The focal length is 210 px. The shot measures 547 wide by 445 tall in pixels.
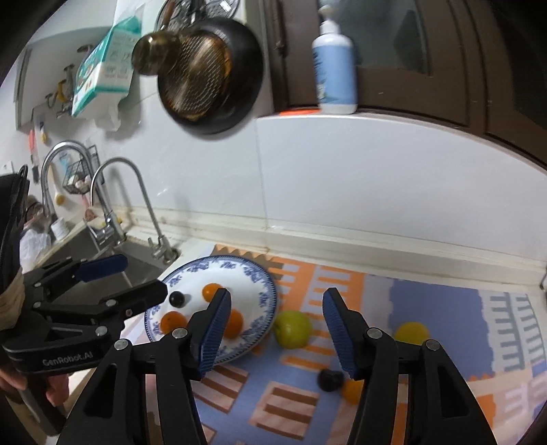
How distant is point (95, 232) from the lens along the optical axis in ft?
1.495

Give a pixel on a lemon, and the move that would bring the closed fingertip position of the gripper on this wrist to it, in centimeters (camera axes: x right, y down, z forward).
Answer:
[410,334], offset (15.2, 7.6, 5.7)

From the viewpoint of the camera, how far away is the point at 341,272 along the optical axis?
337mm

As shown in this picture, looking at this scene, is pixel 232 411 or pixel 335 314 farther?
pixel 232 411

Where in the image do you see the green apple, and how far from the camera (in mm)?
[292, 329], 222 mm

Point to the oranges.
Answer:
[210, 291]

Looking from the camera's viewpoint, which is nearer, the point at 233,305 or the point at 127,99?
the point at 233,305

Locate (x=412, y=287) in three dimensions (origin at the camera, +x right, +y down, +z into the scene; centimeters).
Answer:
(22.4, 8.5, 28.8)

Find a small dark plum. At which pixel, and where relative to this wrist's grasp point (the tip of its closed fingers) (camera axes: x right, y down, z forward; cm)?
[177, 299], offset (-15.7, 6.3, 16.6)

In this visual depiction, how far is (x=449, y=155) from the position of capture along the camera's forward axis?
21.1 centimetres

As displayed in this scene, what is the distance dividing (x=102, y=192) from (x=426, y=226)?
78.0 cm

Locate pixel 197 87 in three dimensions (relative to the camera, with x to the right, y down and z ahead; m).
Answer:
(-0.122, -0.229, 0.252)

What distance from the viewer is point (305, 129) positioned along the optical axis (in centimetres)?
28.2

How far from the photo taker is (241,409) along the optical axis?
6.75 inches

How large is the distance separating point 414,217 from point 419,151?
108 millimetres

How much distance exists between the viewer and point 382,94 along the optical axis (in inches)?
10.14

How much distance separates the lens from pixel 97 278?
137 millimetres

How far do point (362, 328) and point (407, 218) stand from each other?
283 millimetres

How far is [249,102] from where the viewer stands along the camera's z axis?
27.2cm

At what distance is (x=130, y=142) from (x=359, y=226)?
586 mm

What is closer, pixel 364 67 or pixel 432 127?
pixel 432 127
